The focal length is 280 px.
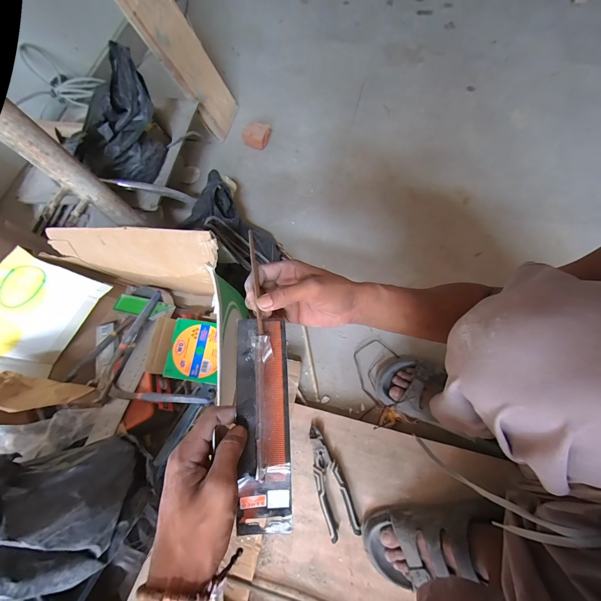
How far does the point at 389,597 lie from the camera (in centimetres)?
47.1

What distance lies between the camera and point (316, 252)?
0.70 metres

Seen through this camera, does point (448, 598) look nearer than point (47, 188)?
Yes

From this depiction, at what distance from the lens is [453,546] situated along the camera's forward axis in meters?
0.42

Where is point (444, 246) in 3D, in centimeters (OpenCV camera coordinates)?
(35.5, -13.4, 68.3)

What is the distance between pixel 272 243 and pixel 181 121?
0.38 m

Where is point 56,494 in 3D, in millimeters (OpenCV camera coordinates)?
(-279, 222, 316)

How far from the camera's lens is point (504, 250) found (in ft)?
2.20

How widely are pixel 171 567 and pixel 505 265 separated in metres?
0.78

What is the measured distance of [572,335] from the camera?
141mm

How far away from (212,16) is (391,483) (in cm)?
149.8

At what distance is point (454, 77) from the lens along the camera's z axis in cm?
85.9

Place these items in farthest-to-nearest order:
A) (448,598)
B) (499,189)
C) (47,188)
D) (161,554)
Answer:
(499,189), (47,188), (448,598), (161,554)

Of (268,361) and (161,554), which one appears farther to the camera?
(268,361)

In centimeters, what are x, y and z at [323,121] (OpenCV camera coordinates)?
(7.1, -54.4, 83.8)

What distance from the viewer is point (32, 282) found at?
465 millimetres

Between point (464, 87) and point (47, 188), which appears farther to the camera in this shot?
point (464, 87)

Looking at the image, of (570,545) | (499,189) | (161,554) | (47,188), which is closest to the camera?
(161,554)

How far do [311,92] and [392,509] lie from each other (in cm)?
108.6

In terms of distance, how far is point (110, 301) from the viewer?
59.1 centimetres

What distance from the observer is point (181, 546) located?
0.19 m

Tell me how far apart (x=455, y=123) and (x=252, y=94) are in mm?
625

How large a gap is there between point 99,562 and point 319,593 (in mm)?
367
